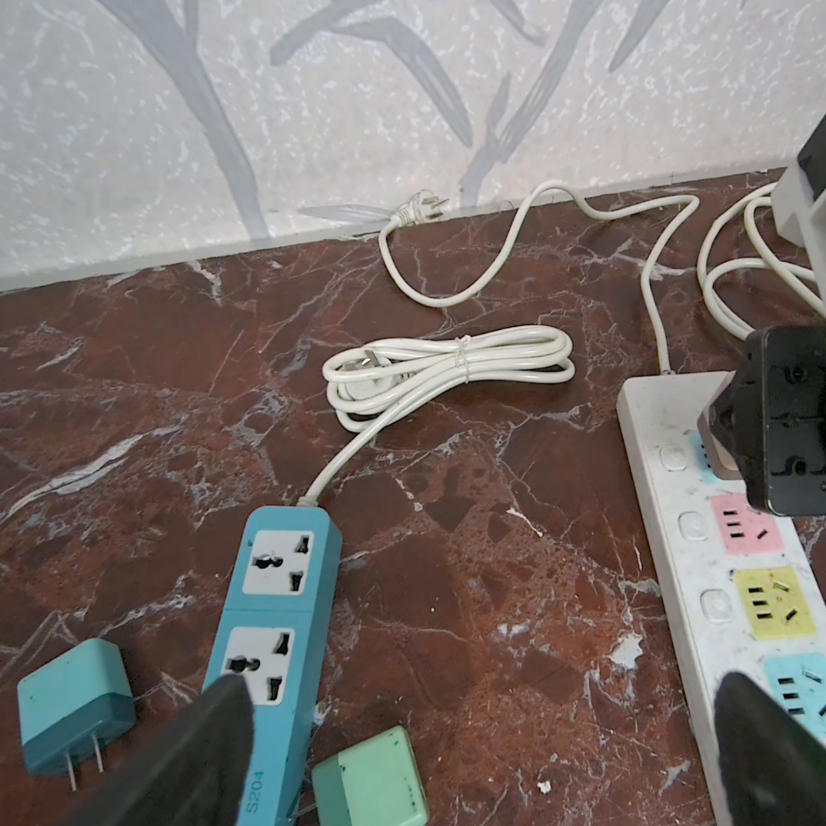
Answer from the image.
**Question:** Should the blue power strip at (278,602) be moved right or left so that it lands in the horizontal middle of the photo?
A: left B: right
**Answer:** B: right

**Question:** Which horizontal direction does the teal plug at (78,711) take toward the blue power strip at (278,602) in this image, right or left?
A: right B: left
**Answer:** A: right

